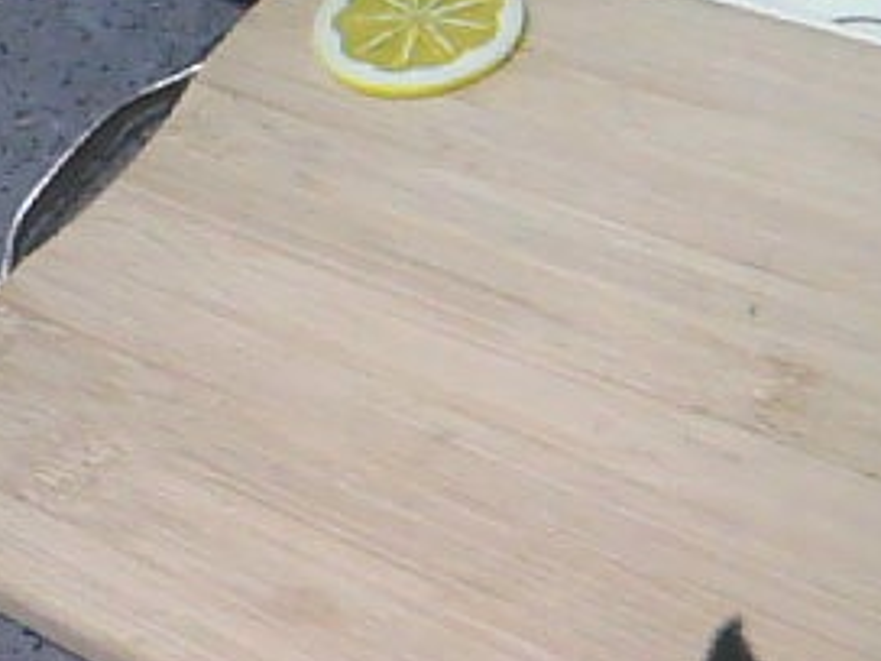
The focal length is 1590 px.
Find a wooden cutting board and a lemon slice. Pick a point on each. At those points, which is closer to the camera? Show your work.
Wooden cutting board: pixel (393, 429), depth: about 35.8 cm
Lemon slice: pixel (416, 24), depth: about 43.8 cm
Compare the depths: 35.8 < 43.8
Closer to the camera: wooden cutting board
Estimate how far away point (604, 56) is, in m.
0.42
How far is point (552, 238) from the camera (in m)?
0.39
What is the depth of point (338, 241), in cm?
39.6
